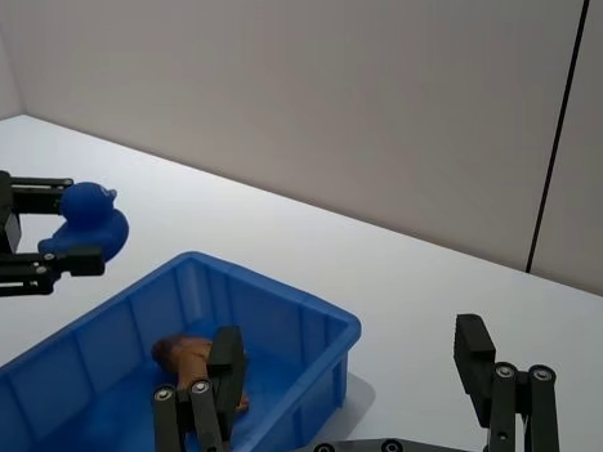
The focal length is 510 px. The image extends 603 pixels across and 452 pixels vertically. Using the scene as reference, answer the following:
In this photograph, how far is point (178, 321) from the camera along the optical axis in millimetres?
453

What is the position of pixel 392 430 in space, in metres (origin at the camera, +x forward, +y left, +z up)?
(0.368, -0.066, -0.148)

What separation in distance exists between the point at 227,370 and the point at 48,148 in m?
0.822

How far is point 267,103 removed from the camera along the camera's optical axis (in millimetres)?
649

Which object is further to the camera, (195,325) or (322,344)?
(195,325)

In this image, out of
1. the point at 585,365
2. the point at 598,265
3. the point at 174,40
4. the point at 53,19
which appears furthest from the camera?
the point at 53,19

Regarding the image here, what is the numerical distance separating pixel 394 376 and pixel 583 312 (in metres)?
0.200

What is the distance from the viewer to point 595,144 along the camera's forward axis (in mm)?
432

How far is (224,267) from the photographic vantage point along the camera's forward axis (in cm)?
42.9

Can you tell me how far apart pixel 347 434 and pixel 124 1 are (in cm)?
64.8

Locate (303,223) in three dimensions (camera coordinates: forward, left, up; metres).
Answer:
(0.624, -0.003, 0.003)

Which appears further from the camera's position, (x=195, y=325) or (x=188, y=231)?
(x=188, y=231)

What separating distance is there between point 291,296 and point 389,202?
0.819 ft

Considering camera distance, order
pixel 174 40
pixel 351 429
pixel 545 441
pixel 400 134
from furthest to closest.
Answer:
pixel 174 40 → pixel 400 134 → pixel 351 429 → pixel 545 441

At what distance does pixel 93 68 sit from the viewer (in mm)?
839

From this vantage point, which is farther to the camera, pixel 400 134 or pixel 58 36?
pixel 58 36

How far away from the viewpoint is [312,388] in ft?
1.051

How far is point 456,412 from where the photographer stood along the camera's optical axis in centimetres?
37.9

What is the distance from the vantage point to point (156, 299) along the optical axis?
1.394 ft

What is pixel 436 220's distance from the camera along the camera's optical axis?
1.873 ft

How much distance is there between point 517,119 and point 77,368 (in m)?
0.428

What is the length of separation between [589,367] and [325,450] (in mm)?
378

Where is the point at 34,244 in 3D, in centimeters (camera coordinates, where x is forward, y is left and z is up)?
(61.1, 31.1, -2.1)
